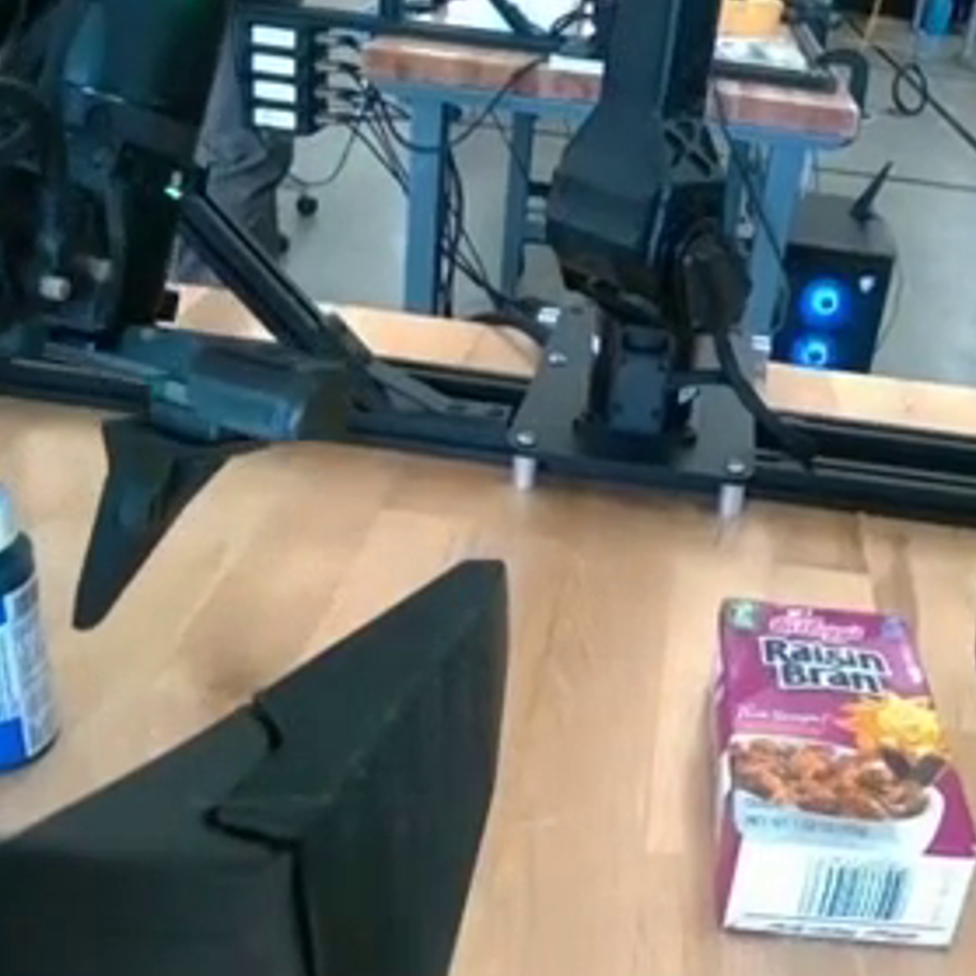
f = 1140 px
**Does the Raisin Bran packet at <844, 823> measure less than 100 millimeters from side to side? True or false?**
true

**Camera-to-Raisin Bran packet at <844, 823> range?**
339 millimeters

